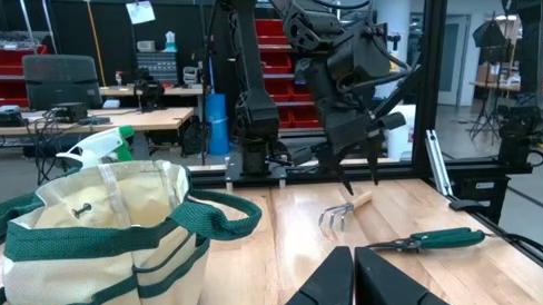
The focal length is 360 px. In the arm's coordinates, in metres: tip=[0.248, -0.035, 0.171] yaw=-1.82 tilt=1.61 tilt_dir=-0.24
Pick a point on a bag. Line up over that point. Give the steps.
Bag: at (109, 233)
Where the gripper would land: below the picture
Offset right in the picture ≈ -0.140 m
Offset up in the picture ≈ 0.104 m
Picture right, in the arm's axes = (cos(yaw), sin(yaw)) = (cos(-1.82), sin(-1.82)) = (-0.247, -0.969)
Picture up, in the arm's axes = (-sin(yaw), cos(yaw)) = (0.969, -0.247)
Move = offset right × picture right + offset up × picture up = -0.140 × (-0.247, -0.969) + 0.104 × (0.969, -0.247) = (0.135, 0.110) m
Target = tip + move = (0.248, -0.035) + (0.135, 0.110) = (0.383, 0.075) m
Distance to move = √(0.135² + 0.110²) = 0.174 m
Lined up to begin with (within 0.02 m)? 0.174 ≥ 0.02, so no
